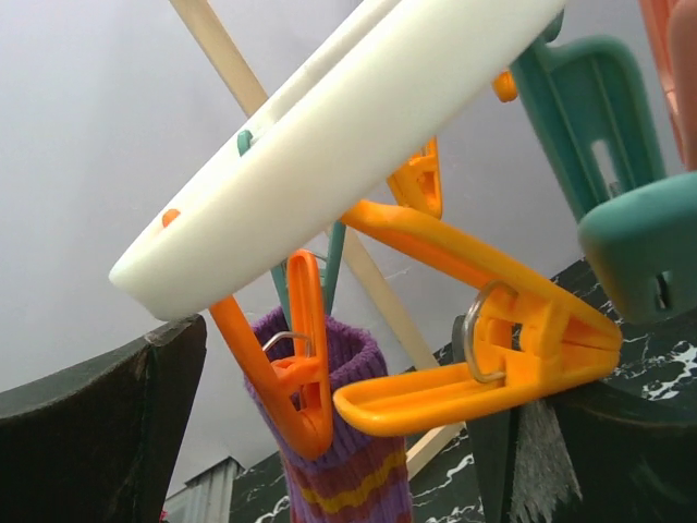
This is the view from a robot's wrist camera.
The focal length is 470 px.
Input: Let me know whether the spot at pixel (361, 416) is farther from the camera than 4.5 cm. Reply YES or NO.
Output: YES.
Input: Is the spot at pixel (104, 319) nearer the camera than the spot at pixel (92, 36), or is it the reverse? Answer in a sentence.
Output: Of the spot at pixel (104, 319) and the spot at pixel (92, 36), the camera is closer to the spot at pixel (92, 36).
Input: Along the viewing direction, how far away is the spot at pixel (526, 364)? No need to be exact. Answer in a sentence.
Output: In camera coordinates, the spot at pixel (526, 364) has a depth of 8 cm.
Input: Say which is nearer to the lens: the spot at pixel (62, 223) or the spot at pixel (619, 381). Answer in a sentence.
Output: Of the spot at pixel (62, 223) and the spot at pixel (619, 381), nearest the camera position is the spot at pixel (619, 381).
Input: What is the distance between the camera and the spot at pixel (574, 25)? No need to be exact. Answer in a sentence.
Output: Looking through the camera, the spot at pixel (574, 25) is about 58 cm away.
